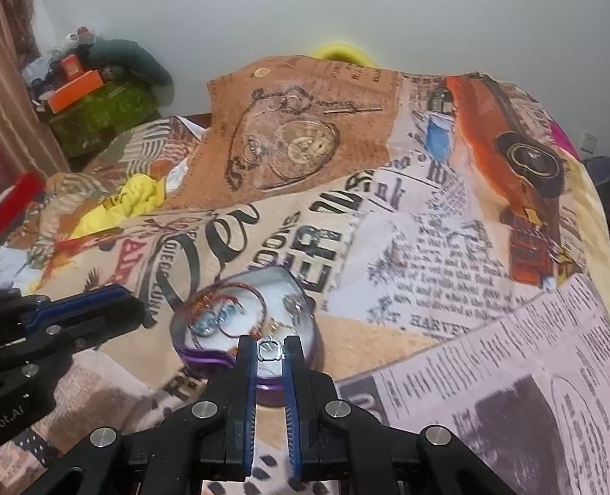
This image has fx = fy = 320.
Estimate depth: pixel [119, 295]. 14 cm.
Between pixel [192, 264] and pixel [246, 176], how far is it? 26 cm.
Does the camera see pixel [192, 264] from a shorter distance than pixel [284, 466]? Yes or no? No.
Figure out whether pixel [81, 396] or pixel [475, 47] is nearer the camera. Pixel [81, 396].
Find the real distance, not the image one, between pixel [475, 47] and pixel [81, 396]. 149 cm.
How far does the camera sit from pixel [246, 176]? 53 cm.
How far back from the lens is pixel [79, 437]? 16 cm.
